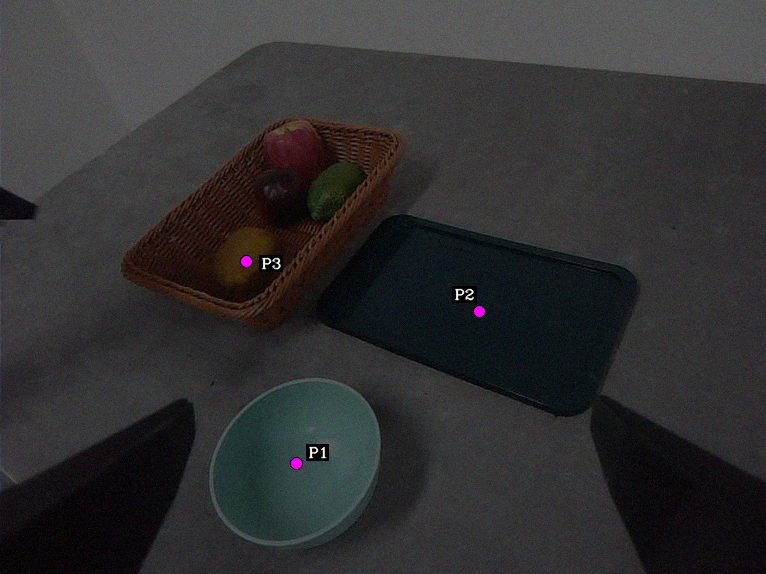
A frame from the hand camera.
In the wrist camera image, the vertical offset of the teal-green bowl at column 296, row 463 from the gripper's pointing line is 8 inches down.
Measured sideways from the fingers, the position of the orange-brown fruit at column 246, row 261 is 6 inches to the left.
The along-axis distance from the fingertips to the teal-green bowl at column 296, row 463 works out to 9 inches.
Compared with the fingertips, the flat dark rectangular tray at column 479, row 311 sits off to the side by 3 inches to the right.
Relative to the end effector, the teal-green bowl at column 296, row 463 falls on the left.
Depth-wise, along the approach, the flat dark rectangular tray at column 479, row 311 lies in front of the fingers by 13 inches.
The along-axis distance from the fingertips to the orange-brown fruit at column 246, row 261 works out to 15 inches.
